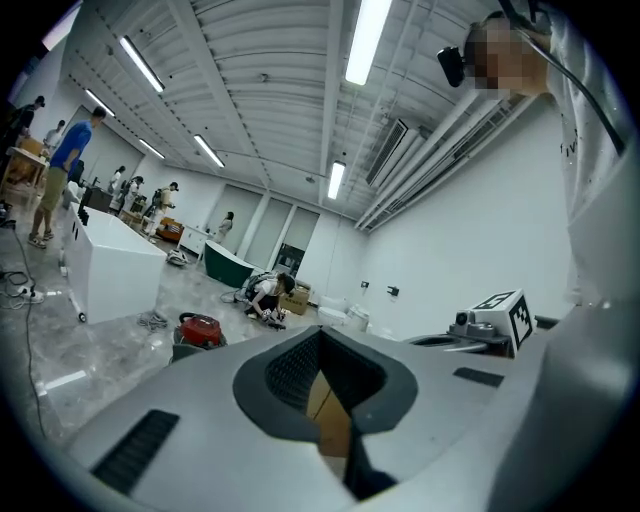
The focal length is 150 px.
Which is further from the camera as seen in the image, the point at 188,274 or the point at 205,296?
the point at 188,274

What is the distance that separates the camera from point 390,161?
5.738 ft

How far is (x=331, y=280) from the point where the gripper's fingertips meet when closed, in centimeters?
392.2

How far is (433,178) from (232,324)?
315.2cm

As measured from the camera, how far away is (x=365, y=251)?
13.028ft

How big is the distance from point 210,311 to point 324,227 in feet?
11.350

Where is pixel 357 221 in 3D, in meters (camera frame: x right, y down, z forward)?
(1.122, -0.944, 4.212)

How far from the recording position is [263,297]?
2048 mm

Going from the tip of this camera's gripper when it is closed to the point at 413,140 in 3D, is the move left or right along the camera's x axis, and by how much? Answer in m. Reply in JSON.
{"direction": "right", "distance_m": 1.077}

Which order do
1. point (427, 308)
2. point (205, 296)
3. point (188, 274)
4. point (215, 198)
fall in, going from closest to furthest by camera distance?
point (427, 308) → point (205, 296) → point (188, 274) → point (215, 198)

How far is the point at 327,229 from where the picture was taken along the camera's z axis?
4.286 m

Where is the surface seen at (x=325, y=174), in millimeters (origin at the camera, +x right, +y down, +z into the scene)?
(135, -1528, 2692)

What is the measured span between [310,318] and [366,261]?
187.6 cm

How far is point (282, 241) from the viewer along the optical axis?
430.8 centimetres

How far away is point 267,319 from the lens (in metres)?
2.001

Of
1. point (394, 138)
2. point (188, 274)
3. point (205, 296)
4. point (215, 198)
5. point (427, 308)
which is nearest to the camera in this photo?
point (427, 308)

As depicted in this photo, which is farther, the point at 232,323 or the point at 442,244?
the point at 232,323

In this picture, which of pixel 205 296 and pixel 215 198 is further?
pixel 215 198

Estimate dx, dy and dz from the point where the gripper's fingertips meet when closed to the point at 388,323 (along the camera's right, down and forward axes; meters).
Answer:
(0.882, 0.828, 1.612)

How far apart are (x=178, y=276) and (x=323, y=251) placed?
3325mm

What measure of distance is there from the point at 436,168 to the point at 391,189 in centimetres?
73.5

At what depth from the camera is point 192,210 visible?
4.054 meters

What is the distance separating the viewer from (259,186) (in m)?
4.225

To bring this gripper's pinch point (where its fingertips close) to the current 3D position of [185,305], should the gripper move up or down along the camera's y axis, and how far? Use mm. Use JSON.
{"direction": "down", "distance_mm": 540}

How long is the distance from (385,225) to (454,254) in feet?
7.235

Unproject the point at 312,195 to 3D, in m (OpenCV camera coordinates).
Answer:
(-0.166, -1.654, 4.079)

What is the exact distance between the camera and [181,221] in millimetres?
3964
